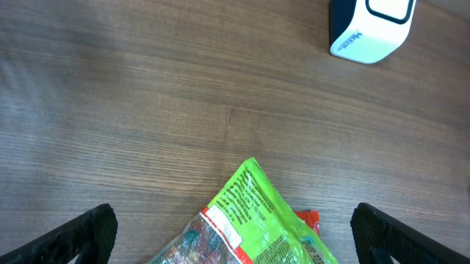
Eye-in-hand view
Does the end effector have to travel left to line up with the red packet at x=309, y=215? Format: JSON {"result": false}
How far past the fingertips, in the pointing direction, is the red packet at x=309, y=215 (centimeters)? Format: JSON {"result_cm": 13.1}
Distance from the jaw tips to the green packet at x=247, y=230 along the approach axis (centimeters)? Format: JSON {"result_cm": 9.1}
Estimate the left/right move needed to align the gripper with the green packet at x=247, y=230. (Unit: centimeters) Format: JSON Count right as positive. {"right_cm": 1.1}
